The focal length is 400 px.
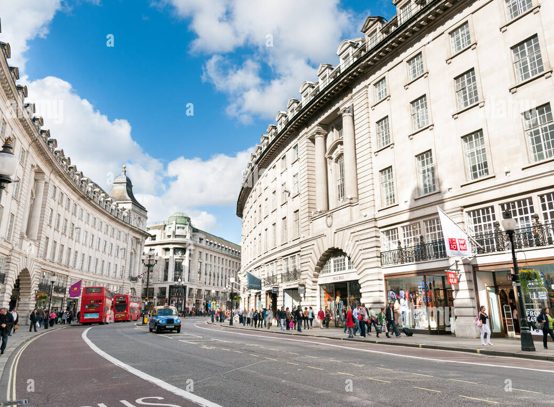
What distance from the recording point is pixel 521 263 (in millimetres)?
18951

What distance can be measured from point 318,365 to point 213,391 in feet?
15.2

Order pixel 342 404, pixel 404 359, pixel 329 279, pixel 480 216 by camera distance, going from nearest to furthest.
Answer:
pixel 342 404 → pixel 404 359 → pixel 480 216 → pixel 329 279

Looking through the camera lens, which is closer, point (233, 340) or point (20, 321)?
point (233, 340)

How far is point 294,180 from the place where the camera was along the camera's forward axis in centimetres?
4026

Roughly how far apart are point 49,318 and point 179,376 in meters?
37.8

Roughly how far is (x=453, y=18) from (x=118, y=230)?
226ft

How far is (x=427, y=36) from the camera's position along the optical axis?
26.6m

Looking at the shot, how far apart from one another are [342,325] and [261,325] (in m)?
10.4

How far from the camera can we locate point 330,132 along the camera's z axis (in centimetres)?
3682

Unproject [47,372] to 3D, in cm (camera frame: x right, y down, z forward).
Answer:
(-618, 454, 1060)

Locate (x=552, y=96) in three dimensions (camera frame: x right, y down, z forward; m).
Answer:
(13.04, -5.07, 19.07)

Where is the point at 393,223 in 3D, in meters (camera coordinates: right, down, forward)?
(7.75, 1.34, 26.64)

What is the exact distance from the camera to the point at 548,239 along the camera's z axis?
18263 mm

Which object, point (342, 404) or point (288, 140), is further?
point (288, 140)

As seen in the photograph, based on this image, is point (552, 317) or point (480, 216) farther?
point (480, 216)

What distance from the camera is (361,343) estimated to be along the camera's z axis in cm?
2106

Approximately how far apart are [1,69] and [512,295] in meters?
36.9

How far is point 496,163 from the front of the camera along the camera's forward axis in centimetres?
2089

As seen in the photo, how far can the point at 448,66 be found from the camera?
24.7 m

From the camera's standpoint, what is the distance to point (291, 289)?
38.6 meters

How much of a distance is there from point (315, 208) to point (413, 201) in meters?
12.3

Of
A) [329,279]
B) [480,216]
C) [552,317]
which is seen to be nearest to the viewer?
[552,317]
